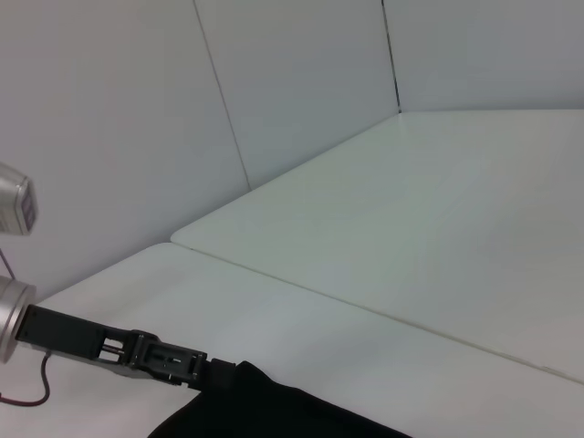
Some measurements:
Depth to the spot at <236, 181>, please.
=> Somewhere near 92.2 cm.
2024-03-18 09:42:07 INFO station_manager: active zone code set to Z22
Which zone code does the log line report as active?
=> The log line reports the active zone code as Z22.
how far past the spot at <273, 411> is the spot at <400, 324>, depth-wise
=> The spot at <400, 324> is farther by 6.5 cm.
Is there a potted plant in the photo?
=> No, there is no potted plant in view.
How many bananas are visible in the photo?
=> None are visible.
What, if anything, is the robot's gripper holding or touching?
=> The black gripper appears to be touching a black object at the bottom of the photo.
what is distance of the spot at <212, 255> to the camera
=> Roughly 73.5 cm from the viewpoint.
